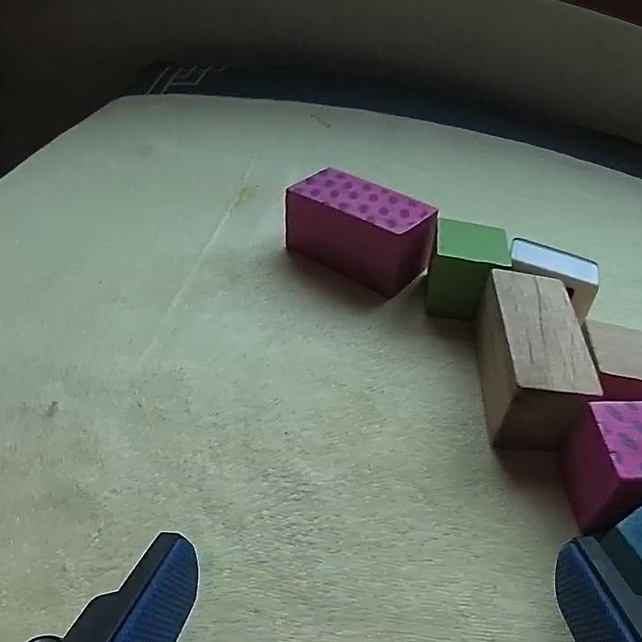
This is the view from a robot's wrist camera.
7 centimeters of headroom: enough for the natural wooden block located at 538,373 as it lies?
Yes
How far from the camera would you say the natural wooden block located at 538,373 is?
The natural wooden block located at 538,373 sits about 15.6 centimeters away.
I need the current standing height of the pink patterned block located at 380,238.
I'd say 2.9 centimeters.
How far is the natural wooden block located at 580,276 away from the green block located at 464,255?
It's about 4.8 centimeters.
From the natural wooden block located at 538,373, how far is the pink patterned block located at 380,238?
Around 8.5 centimeters, point to point.
